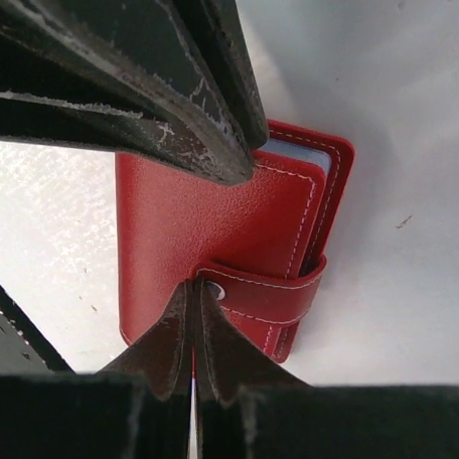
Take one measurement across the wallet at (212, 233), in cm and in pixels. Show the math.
Real size ≈ 7.4 cm
Endpoints: (118, 222), (324, 247)
Apparent size = √((324 - 118)² + (247 - 222)²) = 208 px
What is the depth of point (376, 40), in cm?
11.5
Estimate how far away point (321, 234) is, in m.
0.142
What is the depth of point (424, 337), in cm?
16.0
